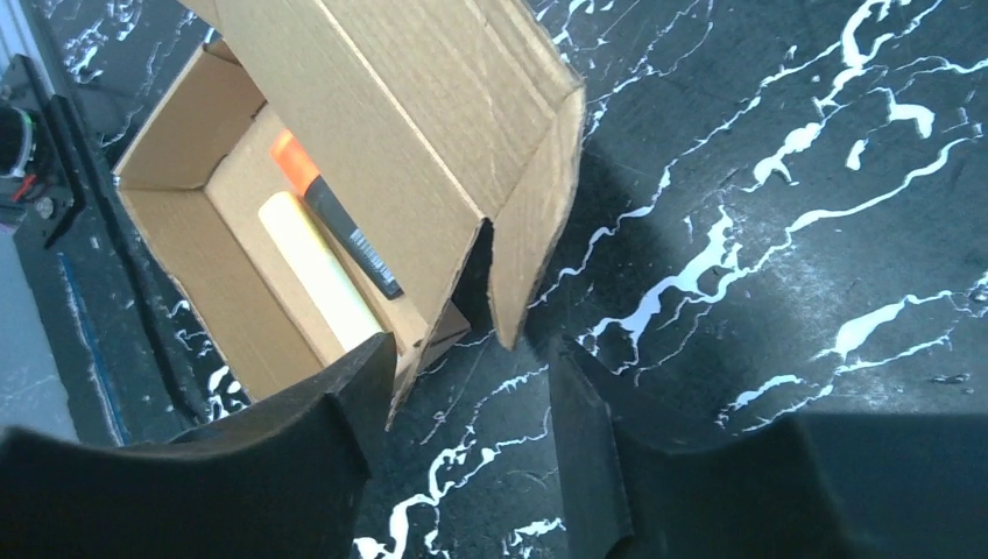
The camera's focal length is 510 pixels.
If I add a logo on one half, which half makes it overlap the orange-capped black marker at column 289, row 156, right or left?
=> left
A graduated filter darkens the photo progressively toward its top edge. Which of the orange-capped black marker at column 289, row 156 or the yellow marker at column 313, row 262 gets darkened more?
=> the orange-capped black marker
